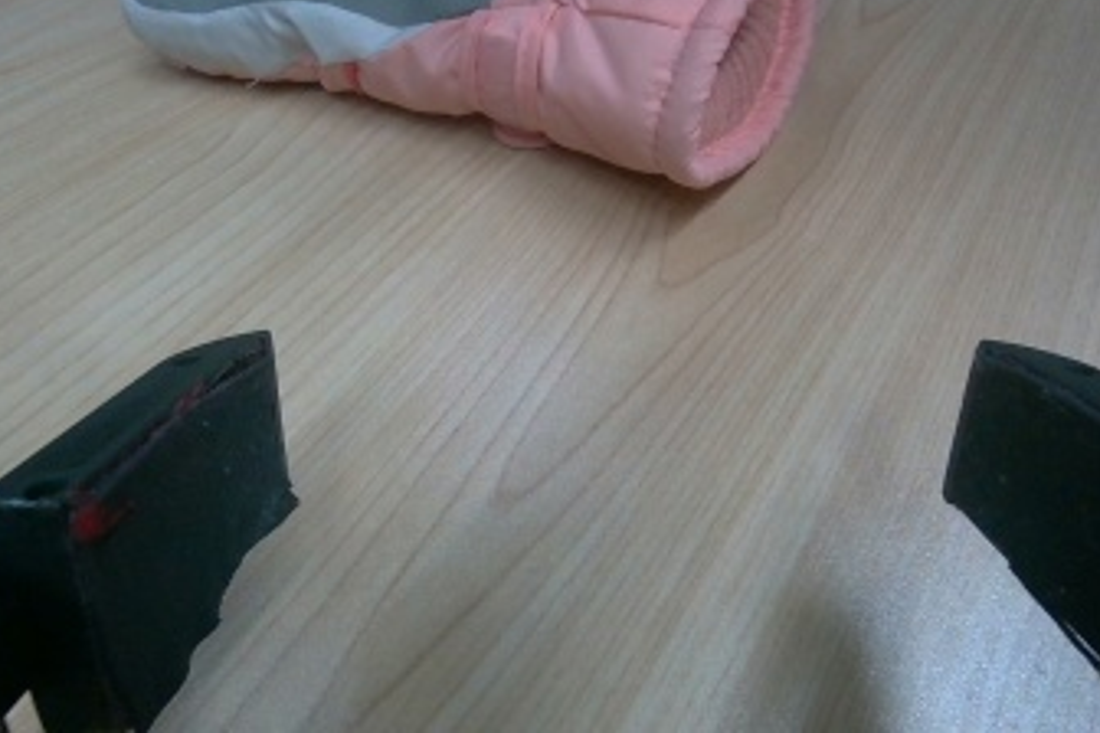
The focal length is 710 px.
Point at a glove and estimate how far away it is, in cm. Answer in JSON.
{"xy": [623, 50], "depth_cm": 15.2}
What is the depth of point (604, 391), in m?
0.14
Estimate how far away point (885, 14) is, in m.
0.22
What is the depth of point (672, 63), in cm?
14.8
